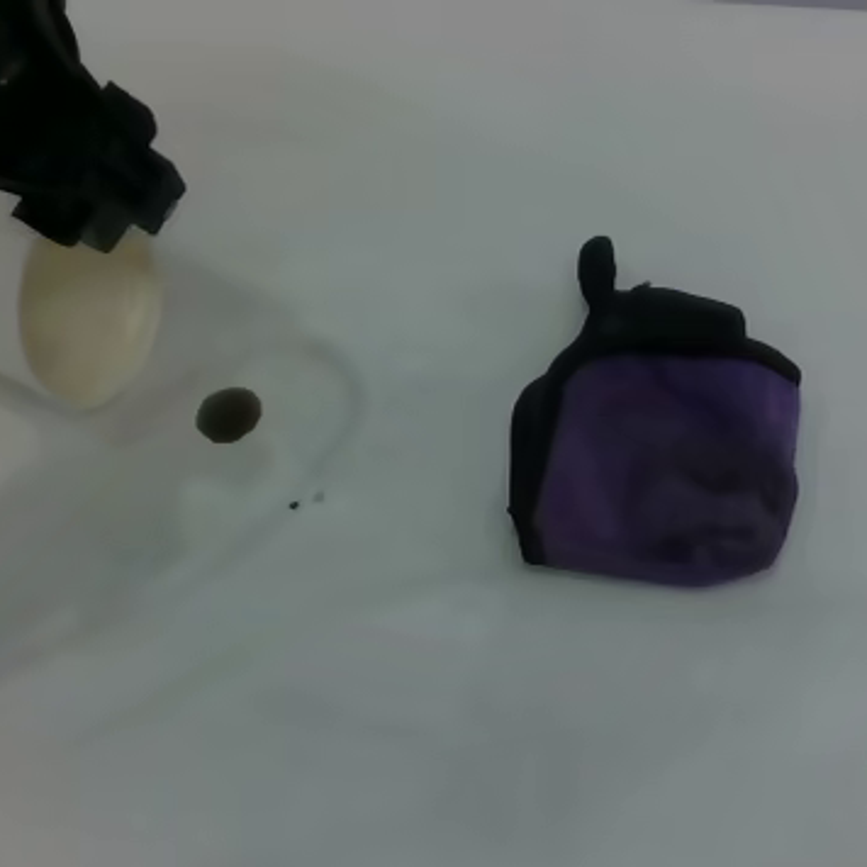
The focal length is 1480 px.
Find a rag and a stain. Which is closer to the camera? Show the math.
Rag: pixel (658, 451), depth ≈ 57.1 cm
Stain: pixel (230, 417), depth ≈ 63.2 cm
Compare the depths: 57.1 < 63.2
Closer to the camera: rag
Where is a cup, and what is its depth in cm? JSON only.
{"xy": [28, 283], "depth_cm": 59.9}
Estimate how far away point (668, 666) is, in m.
0.546
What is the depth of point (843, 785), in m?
0.513
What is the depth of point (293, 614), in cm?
57.3
